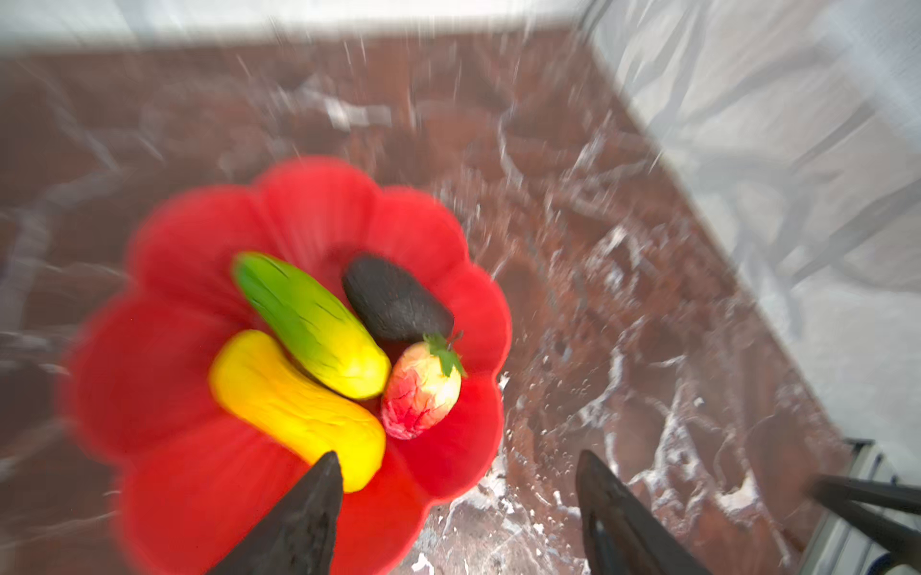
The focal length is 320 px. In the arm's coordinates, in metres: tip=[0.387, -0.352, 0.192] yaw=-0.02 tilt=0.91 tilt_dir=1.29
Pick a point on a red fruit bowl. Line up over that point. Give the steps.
Red fruit bowl: pixel (206, 474)
Where the gripper would land: (385, 451)
Offset right in the picture ≈ -0.104 m
Offset up in the picture ≈ -0.009 m
Picture right, in the arm's axes = (cos(yaw), sin(yaw)) = (cos(-0.02), sin(-0.02)) = (1.000, -0.020)
Picture up, in the arm's axes = (-sin(yaw), cos(yaw)) = (0.020, 1.000)
Move = offset right × picture right + offset up × picture up = -0.104 × (1.000, -0.020) + (-0.009) × (0.020, 1.000) = (-0.104, -0.007) m
Target = tip + move = (0.387, -0.352) + (-0.104, -0.007) = (0.283, -0.359) m
Length of the move = √((-0.104)² + (-0.007)²) = 0.104 m
Lined up before moving (within 0.02 m)? 0.104 ≥ 0.02, so no
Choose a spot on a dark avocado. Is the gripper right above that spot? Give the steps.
Dark avocado: pixel (398, 310)
Where the gripper would land: (385, 451)
Offset right in the picture ≈ -0.003 m
Offset up in the picture ≈ 0.088 m
Picture right, in the arm's axes = (cos(yaw), sin(yaw)) = (cos(-0.02), sin(-0.02)) = (1.000, -0.020)
Picture up, in the arm's axes = (-sin(yaw), cos(yaw)) = (0.020, 1.000)
Move = offset right × picture right + offset up × picture up = -0.003 × (1.000, -0.020) + 0.088 × (0.020, 1.000) = (-0.001, 0.088) m
Target = tip + move = (0.387, -0.352) + (-0.001, 0.088) = (0.386, -0.264) m
Length of the move = √((-0.001)² + 0.088²) = 0.088 m
Lined up (within 0.02 m)? 0.088 ≥ 0.02, so no
